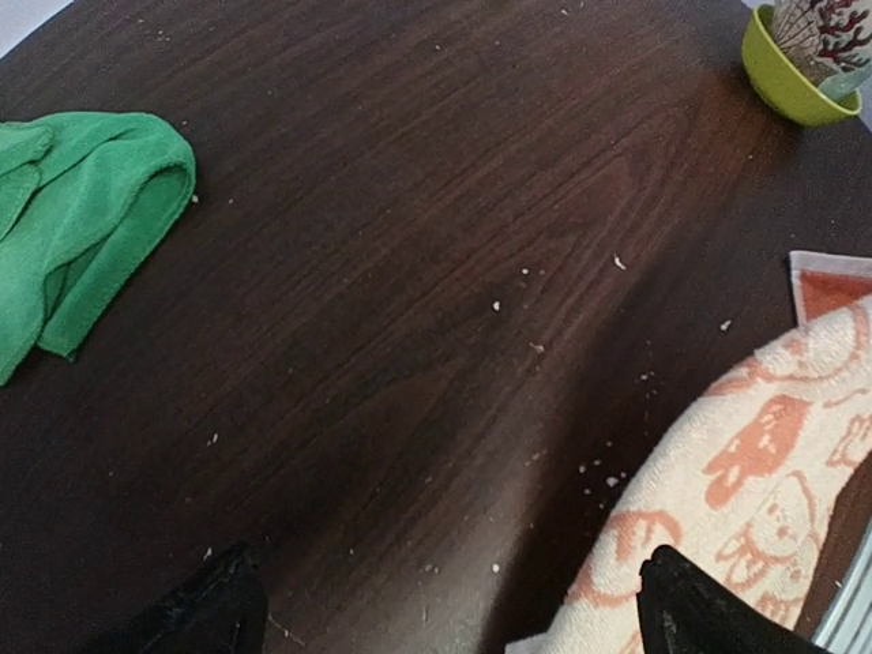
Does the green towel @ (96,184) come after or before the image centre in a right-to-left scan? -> after
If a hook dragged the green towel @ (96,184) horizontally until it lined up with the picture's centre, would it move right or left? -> right
